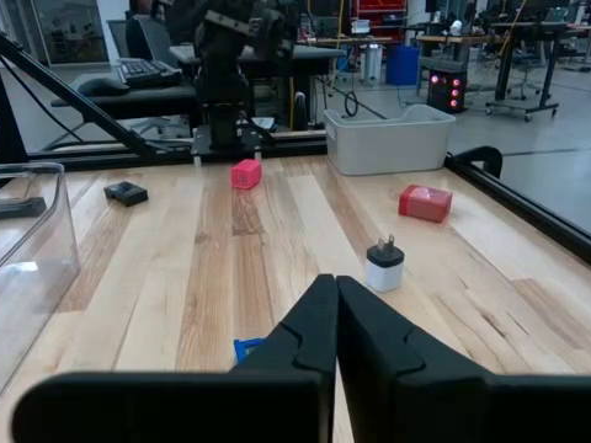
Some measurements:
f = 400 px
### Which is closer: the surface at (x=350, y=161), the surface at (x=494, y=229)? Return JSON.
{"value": "surface at (x=494, y=229)"}

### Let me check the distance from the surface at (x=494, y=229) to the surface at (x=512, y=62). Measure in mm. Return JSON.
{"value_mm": 5474}

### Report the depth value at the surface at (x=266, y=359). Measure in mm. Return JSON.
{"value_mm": 61}

